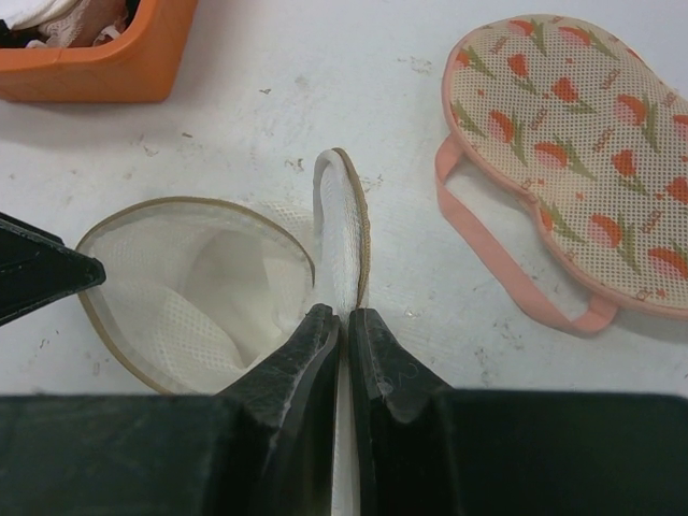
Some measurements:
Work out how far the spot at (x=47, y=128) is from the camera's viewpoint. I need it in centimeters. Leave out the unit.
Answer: 50.8
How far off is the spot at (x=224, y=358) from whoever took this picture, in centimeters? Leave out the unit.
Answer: 34.2
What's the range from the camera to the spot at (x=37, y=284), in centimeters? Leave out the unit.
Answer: 24.1
